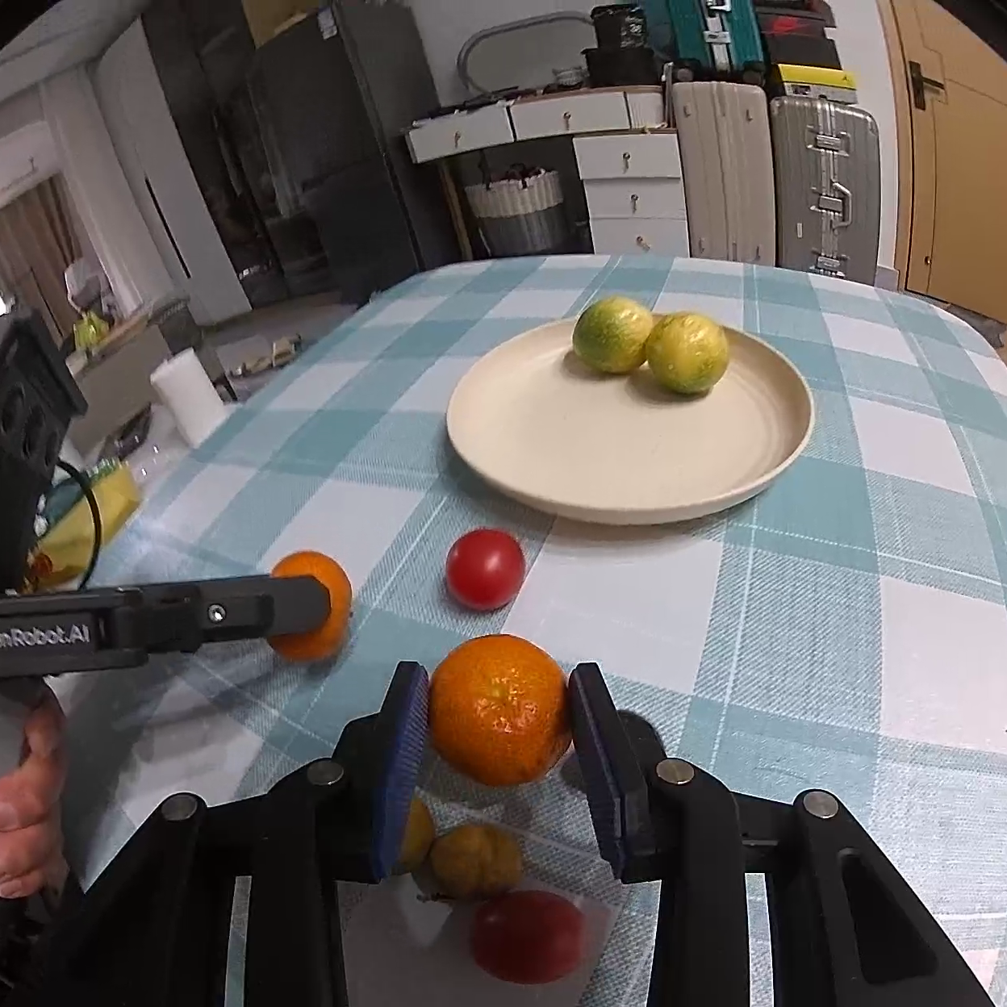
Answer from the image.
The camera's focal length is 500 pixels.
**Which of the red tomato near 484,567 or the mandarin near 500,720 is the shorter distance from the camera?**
It's the mandarin.

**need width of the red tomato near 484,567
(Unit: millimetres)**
Somewhere near 32mm.

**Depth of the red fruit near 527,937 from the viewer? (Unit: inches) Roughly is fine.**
Depth: 4in.

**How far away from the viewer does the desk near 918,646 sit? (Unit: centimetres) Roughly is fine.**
It's 15cm away.

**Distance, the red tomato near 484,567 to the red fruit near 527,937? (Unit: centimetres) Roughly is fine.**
It's about 13cm.

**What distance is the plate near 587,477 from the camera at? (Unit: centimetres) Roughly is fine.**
25cm.

